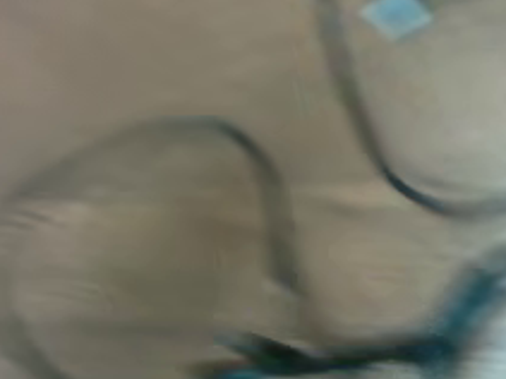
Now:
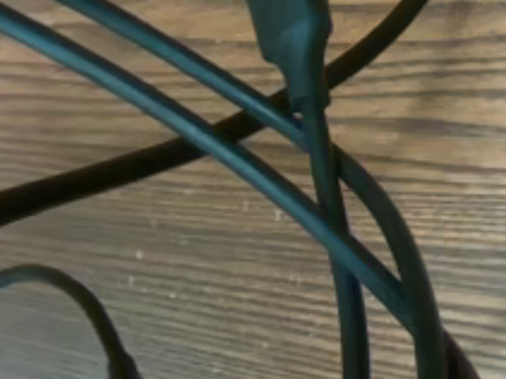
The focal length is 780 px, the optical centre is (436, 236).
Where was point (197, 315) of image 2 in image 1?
out of view
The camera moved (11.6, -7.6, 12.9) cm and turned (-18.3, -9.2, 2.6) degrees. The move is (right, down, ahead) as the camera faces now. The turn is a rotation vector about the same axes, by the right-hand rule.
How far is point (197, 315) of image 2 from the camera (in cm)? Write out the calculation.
Same point in image 1: out of view, so can't triangulate
Depth by eye ~ 26.0 cm
